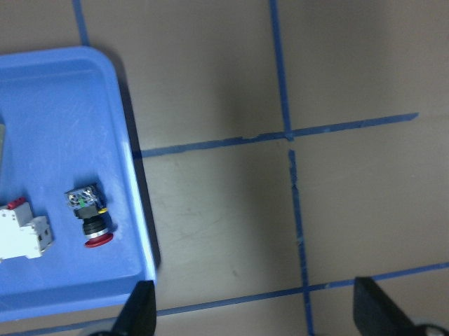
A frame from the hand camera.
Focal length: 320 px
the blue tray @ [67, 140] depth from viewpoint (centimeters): 39.9
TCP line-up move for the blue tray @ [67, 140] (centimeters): 20.8 to the left, then 6.7 up
